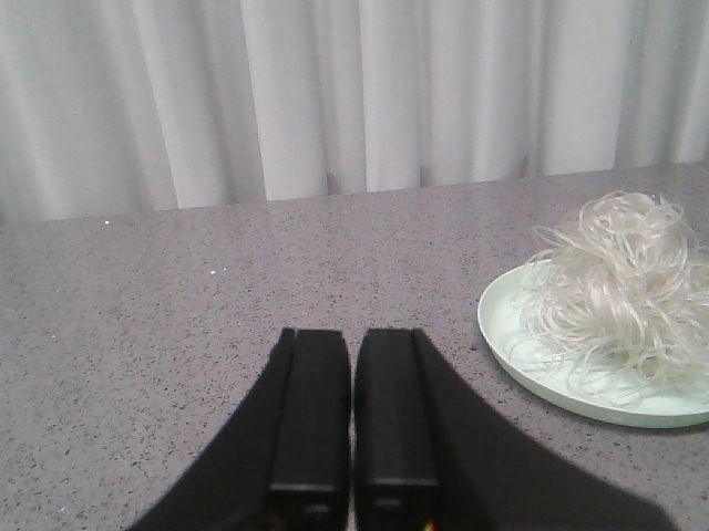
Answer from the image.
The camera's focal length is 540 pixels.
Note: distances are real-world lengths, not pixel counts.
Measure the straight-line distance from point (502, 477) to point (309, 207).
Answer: Looks like 24.2 inches.
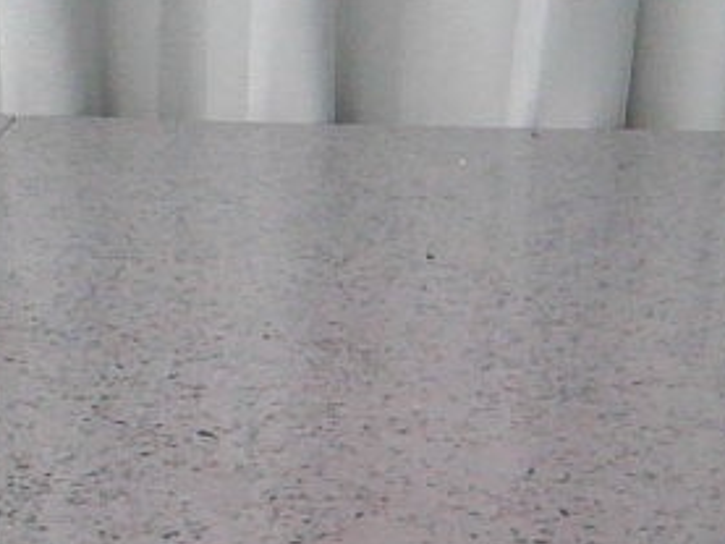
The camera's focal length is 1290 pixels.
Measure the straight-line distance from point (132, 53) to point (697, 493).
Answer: Looks like 18.2 inches.
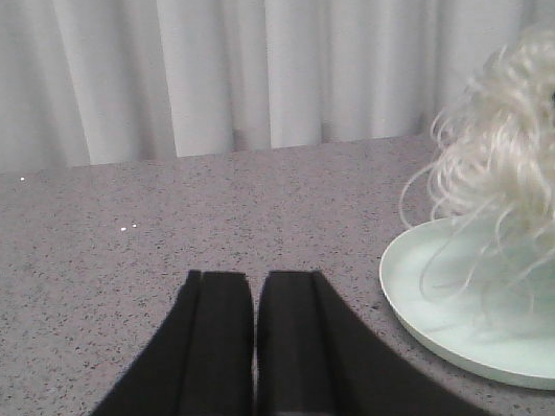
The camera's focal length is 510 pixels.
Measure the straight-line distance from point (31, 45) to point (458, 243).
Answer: Looks like 22.0 inches.
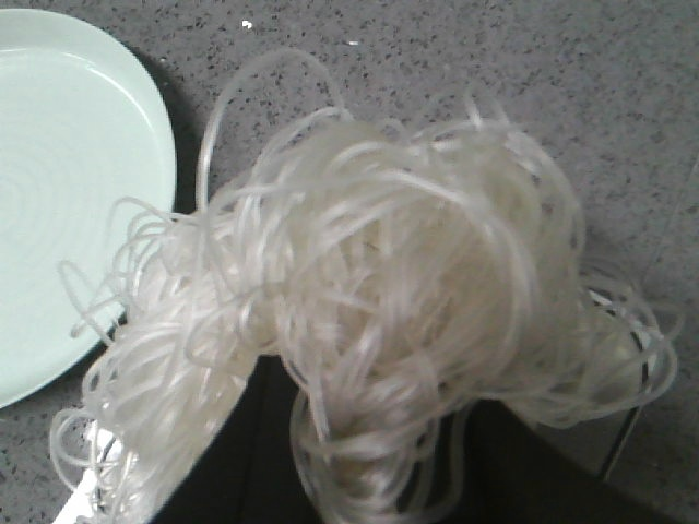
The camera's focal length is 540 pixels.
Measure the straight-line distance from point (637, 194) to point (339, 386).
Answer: Looks like 7.1 inches.
